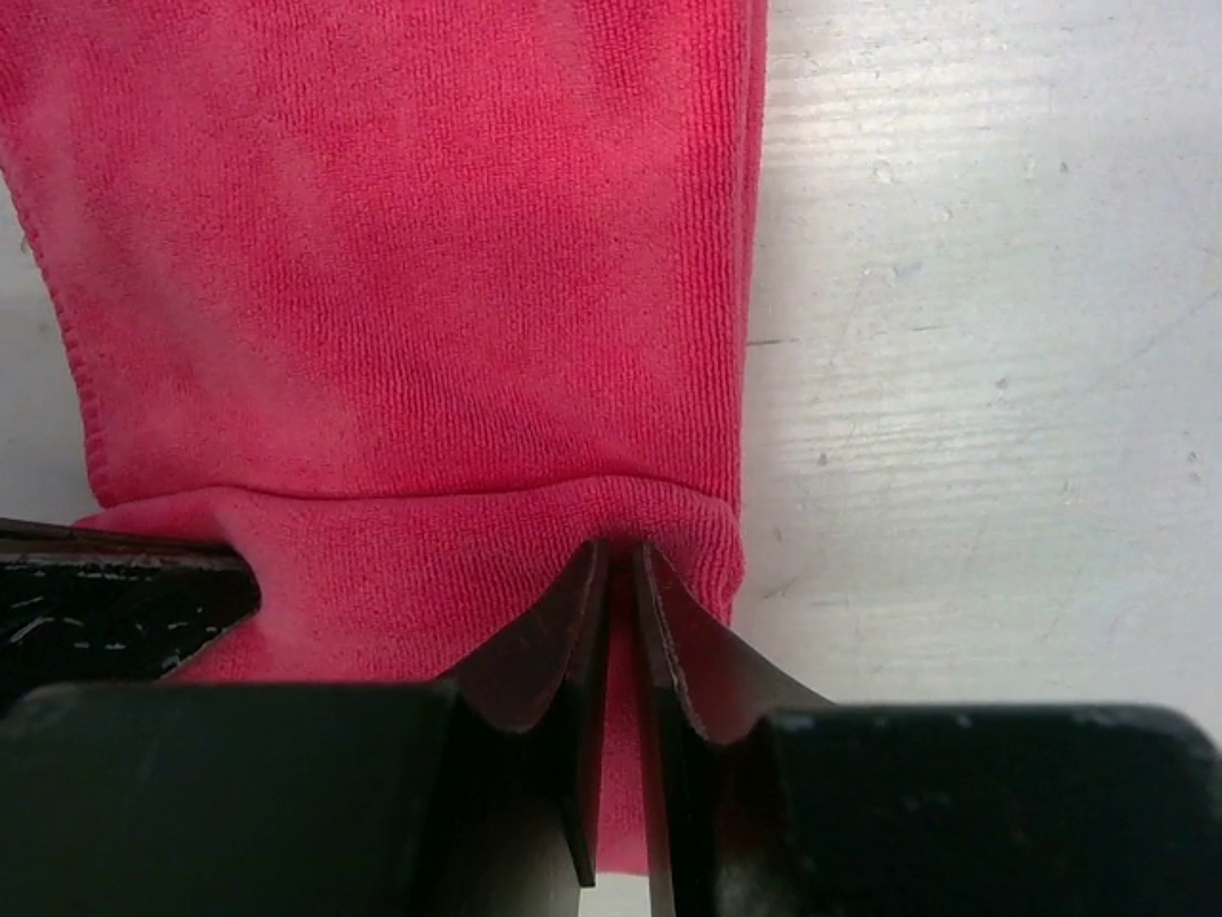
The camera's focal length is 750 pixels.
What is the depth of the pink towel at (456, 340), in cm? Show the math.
Real size ≈ 14.4 cm
Edge pixels: (65, 340), (743, 340)
Size in the image = 743 − 65 = 678 px
Depth = focal length × real size ÷ size in the image = 750 × 14.4 ÷ 678 = 15.9 cm
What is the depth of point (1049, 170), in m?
0.14
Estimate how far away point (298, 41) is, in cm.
13.9
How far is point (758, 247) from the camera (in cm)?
15.1
